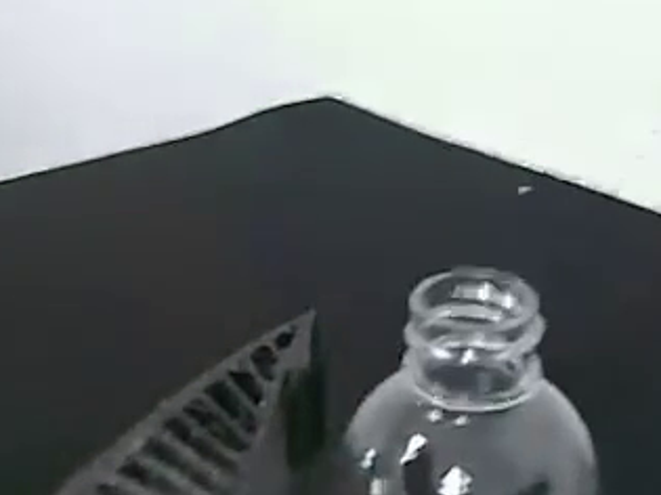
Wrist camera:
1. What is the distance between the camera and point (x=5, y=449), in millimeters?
It's roughly 276 mm from the lens.
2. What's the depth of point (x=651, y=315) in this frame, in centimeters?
About 32.0 cm from the camera.
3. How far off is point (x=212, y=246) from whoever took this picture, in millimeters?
Close to 376 mm.
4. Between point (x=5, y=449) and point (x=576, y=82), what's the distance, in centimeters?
Just about 32.2 cm.
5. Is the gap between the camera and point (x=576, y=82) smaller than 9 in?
No.
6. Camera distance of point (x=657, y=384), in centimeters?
28.5 cm.
